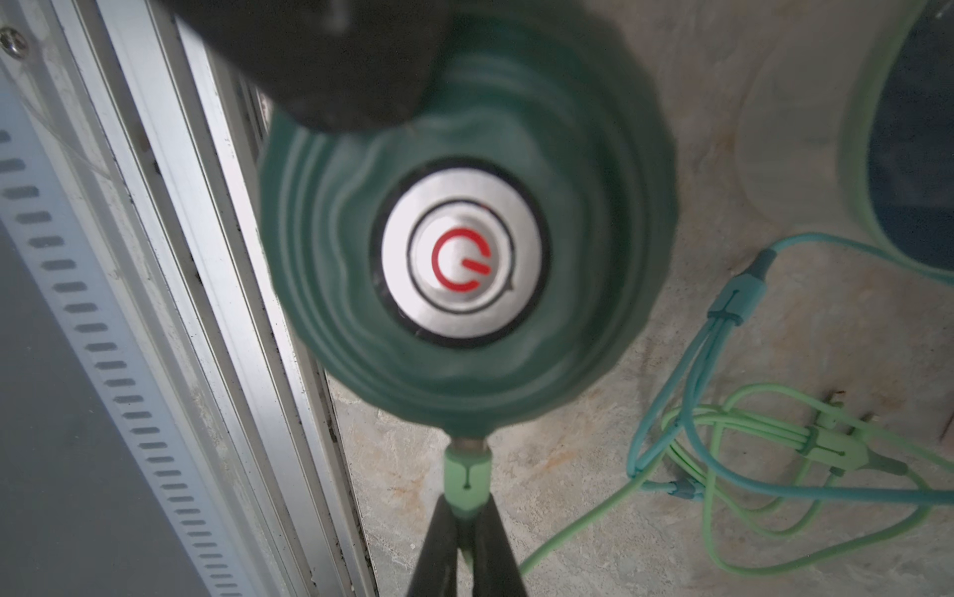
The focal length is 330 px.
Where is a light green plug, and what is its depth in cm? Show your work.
Location: (466, 473)
Endpoints: (465, 518), (468, 450)
Span in the image = √((468 − 465)² + (518 − 450)²) = 68 px
Real span ≈ 1.7 cm
Depth = focal length × real span / span in the image = 330 × 1.7 / 68 = 8.2 cm
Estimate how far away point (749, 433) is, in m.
0.197
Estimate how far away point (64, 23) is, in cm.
13.6
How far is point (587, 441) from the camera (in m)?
0.205
